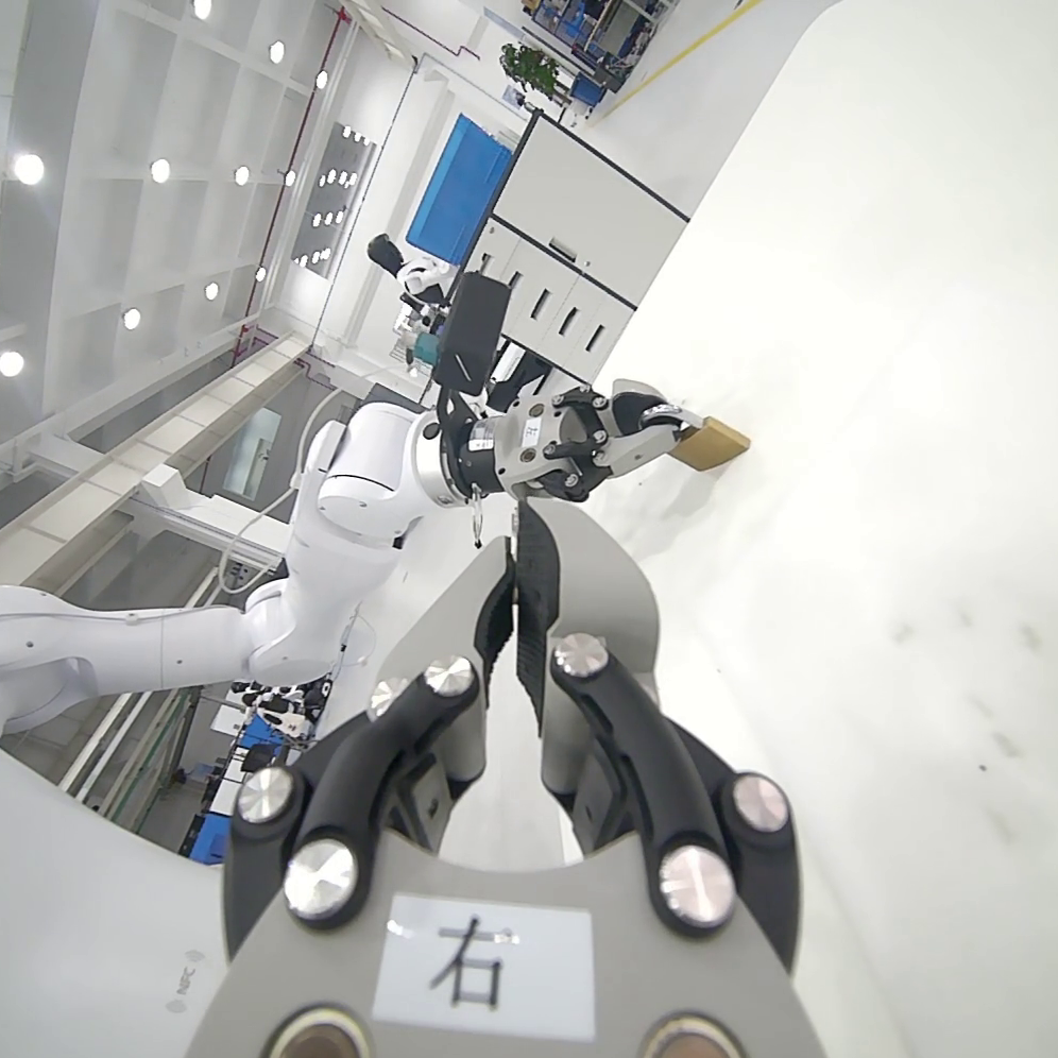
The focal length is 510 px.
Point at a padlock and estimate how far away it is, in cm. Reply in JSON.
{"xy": [715, 445], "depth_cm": 31.5}
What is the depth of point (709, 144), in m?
2.481
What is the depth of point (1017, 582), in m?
0.151
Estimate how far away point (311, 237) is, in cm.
579.1
